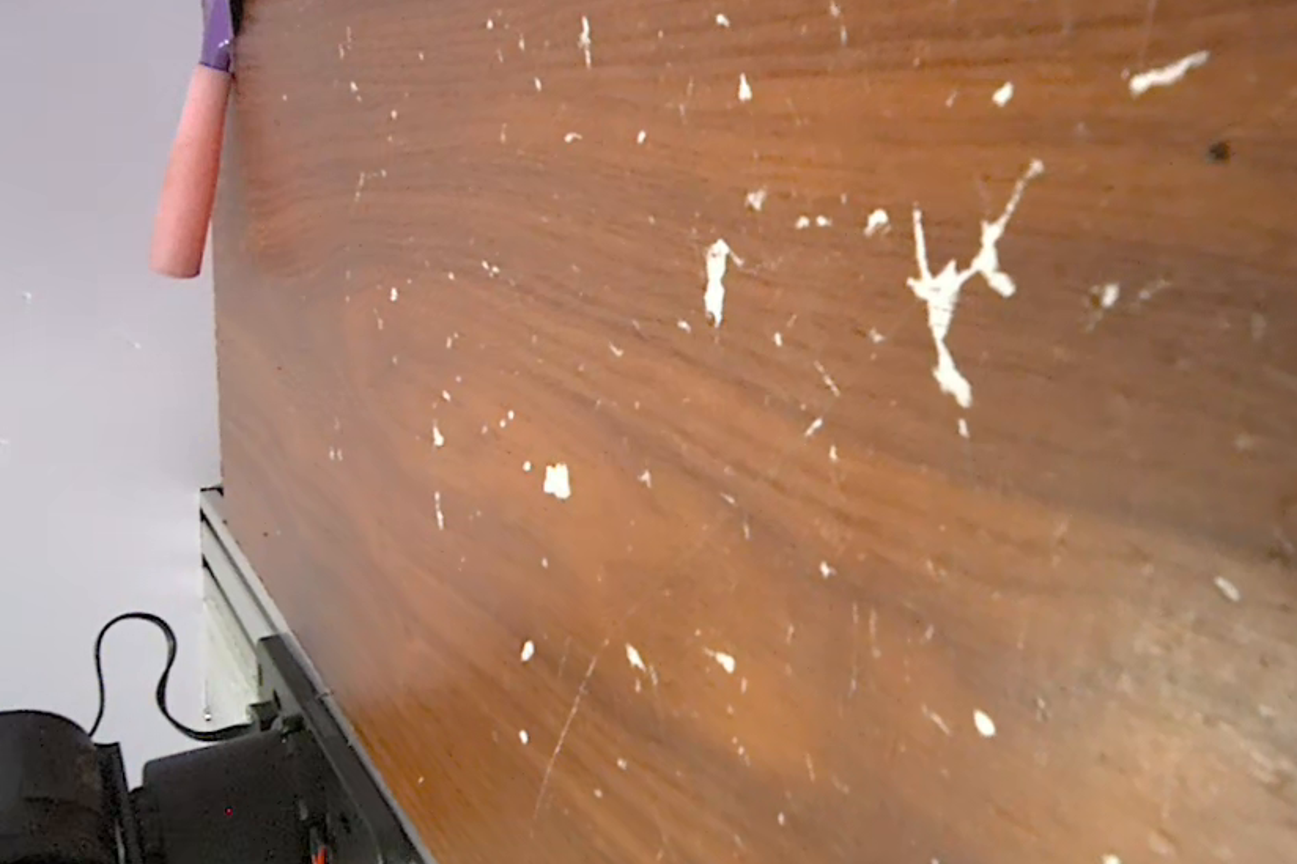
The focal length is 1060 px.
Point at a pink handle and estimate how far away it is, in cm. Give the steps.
Position in the image: (192, 166)
Edges: (171, 277), (211, 69)
Size in the image = √((211 − 171)² + (277 − 69)²) = 212 px
Physical size ≈ 10.1 cm
Depth = focal length × physical size ÷ size in the image = 1060 × 10.1 ÷ 212 = 50.5 cm
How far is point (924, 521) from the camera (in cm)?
15.3
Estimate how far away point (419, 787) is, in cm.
35.4
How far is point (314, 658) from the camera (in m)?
0.46
